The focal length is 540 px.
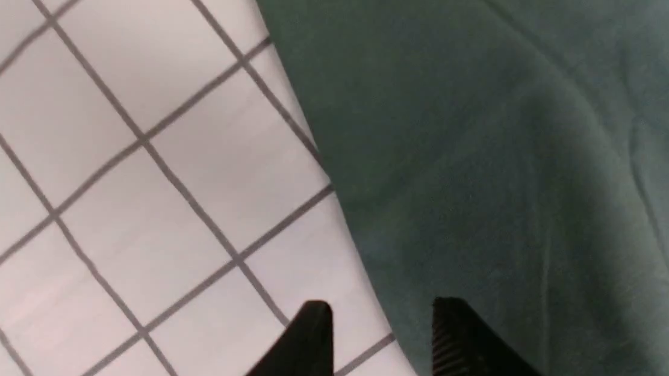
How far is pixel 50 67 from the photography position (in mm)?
187

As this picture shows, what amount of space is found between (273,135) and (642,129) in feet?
0.357

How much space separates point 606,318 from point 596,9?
0.292 ft

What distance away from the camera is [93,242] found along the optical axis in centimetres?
18.5

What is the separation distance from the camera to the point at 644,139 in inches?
5.96

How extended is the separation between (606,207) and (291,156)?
0.095m

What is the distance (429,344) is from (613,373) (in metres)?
0.053

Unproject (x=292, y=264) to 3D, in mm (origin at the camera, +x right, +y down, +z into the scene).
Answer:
(-13, 24, 172)

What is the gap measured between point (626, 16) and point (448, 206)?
0.074m

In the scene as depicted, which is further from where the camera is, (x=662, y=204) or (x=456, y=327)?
(x=662, y=204)

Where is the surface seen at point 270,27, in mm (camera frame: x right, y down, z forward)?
(-20, -50, 173)

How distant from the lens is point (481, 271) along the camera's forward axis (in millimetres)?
160

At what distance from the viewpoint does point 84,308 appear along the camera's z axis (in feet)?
0.609

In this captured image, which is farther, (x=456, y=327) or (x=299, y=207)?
(x=299, y=207)

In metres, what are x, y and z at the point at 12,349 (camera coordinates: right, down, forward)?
(-0.109, 0.055, 0.191)

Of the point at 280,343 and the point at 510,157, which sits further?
the point at 510,157

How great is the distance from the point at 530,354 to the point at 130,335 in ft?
0.417

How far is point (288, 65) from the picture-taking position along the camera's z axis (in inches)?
6.76

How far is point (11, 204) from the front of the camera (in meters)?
0.191

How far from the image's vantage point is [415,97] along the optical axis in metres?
0.164

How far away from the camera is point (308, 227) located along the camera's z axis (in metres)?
0.171
